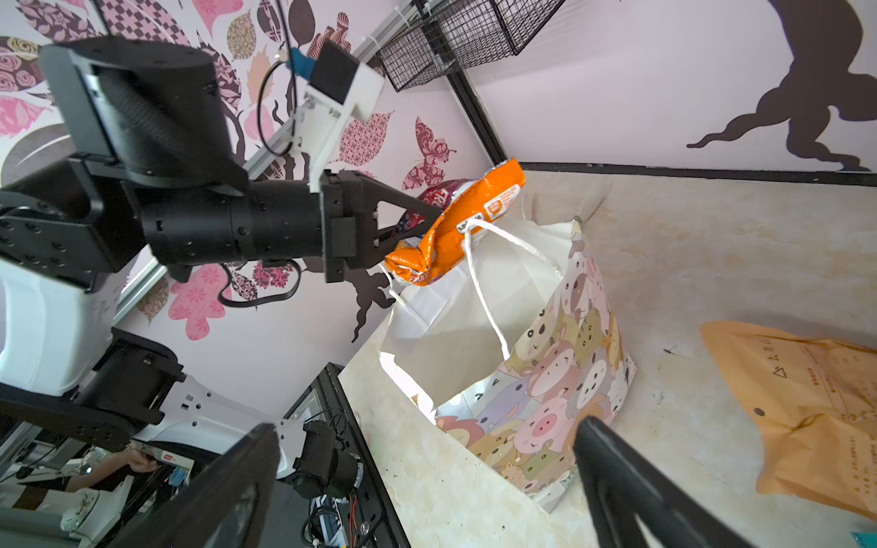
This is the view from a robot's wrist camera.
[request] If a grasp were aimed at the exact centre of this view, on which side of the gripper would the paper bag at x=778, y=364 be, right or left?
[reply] Right.
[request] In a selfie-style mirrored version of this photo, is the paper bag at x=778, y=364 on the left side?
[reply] Yes.
